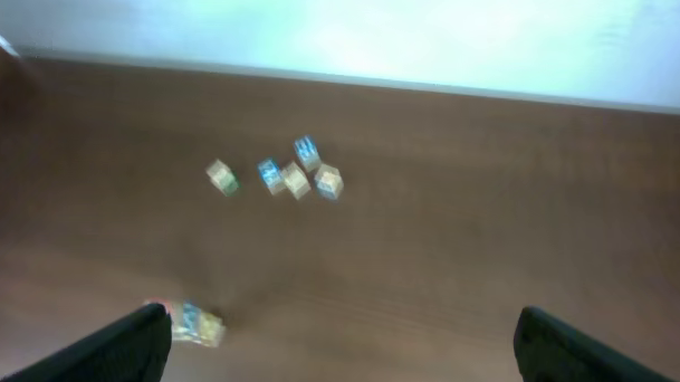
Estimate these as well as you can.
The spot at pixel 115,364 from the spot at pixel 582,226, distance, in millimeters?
614 mm
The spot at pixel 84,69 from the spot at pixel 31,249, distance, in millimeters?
406 mm
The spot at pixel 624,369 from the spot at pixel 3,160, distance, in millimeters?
951 mm
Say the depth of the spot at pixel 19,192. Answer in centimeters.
66.2 cm
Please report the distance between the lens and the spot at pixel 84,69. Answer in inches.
30.9 in
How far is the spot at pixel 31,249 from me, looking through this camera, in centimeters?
61.0 cm
